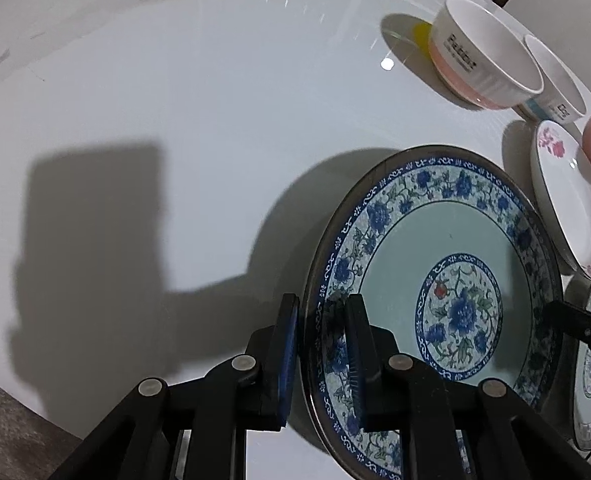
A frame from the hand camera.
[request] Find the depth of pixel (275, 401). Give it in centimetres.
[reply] 7.0 cm
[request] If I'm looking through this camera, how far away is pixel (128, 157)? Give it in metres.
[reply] 0.148 m
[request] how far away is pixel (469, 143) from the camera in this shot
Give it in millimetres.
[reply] 213 mm
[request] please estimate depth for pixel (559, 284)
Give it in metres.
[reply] 0.160 m
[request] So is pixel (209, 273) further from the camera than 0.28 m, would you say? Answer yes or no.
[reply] No
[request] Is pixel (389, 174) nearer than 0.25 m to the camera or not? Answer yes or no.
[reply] Yes
